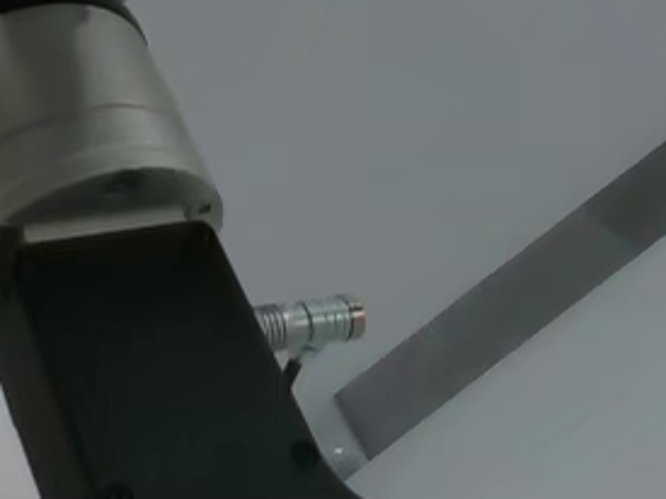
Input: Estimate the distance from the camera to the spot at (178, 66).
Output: Around 88.8 centimetres.
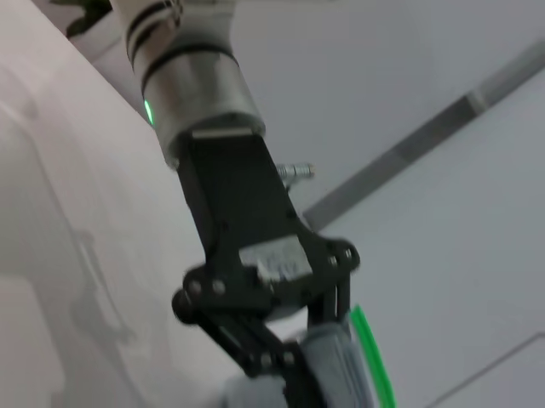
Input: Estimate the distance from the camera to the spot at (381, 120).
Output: Around 94.9 centimetres.
